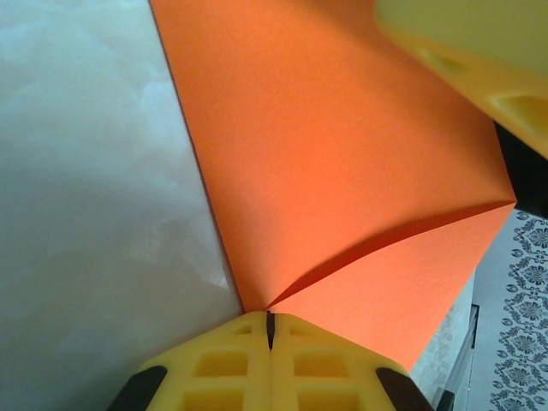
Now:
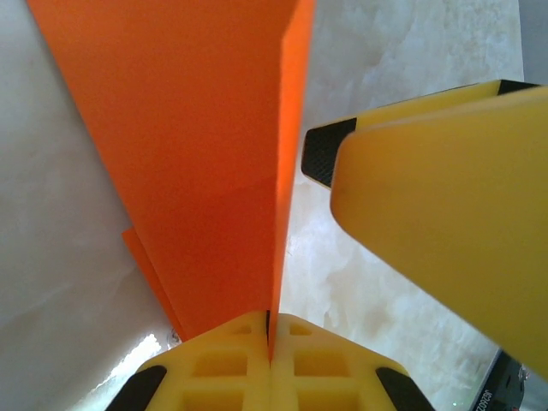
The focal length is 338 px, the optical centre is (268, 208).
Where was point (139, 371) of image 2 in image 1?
on the gripper
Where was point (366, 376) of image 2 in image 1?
on the gripper
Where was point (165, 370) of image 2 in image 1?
on the gripper
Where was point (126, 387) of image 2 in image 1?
on the gripper
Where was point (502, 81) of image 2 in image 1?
out of view
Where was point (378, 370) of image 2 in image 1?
on the gripper
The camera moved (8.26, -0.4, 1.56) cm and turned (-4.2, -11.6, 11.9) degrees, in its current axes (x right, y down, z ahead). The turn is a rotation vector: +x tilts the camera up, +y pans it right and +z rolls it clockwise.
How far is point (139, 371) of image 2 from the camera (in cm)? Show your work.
Match in image 1: it moves with the camera, so can't triangulate
Estimated depth ≈ 6.2 cm
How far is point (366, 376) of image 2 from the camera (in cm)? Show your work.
Match in image 1: it moves with the camera, so can't triangulate
Estimated depth ≈ 6.0 cm
